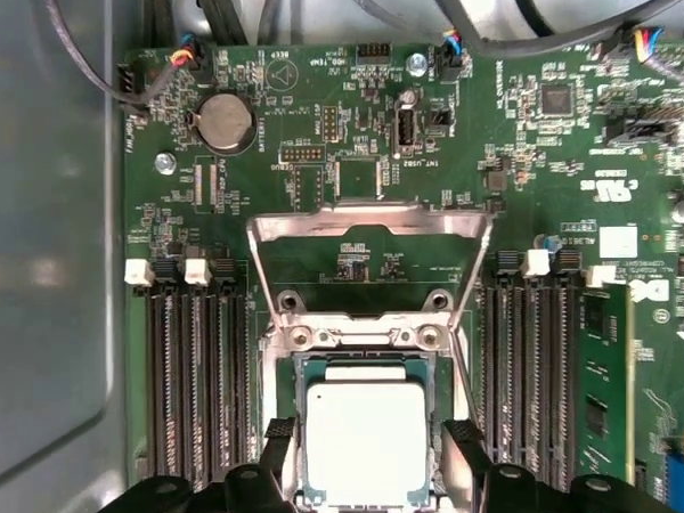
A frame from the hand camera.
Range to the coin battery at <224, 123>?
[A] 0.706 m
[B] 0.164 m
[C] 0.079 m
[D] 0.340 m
B
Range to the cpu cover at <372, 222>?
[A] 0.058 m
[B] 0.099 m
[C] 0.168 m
C
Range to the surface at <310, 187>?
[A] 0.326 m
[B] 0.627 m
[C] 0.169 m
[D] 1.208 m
C
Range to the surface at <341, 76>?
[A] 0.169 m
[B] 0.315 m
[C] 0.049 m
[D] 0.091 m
A
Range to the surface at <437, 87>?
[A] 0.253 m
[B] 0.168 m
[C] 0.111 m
B
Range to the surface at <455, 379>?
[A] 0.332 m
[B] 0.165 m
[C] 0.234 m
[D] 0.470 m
B
